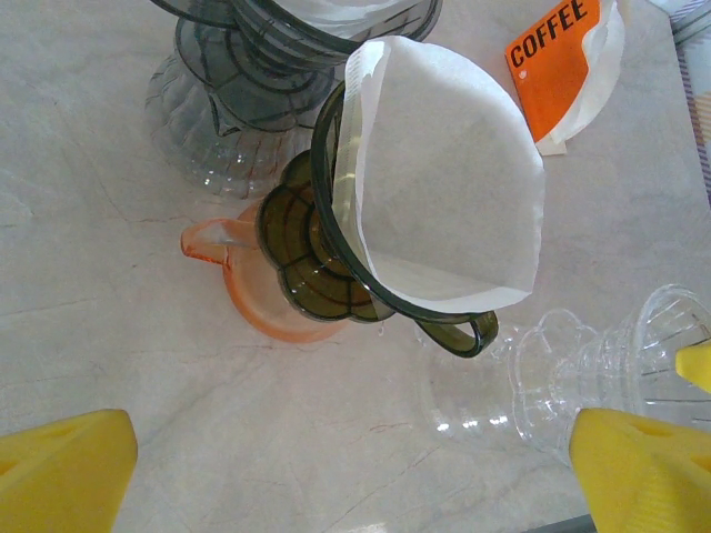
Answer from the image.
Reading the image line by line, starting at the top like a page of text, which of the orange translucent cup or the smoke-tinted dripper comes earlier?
The smoke-tinted dripper

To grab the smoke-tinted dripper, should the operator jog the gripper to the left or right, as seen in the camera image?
Left

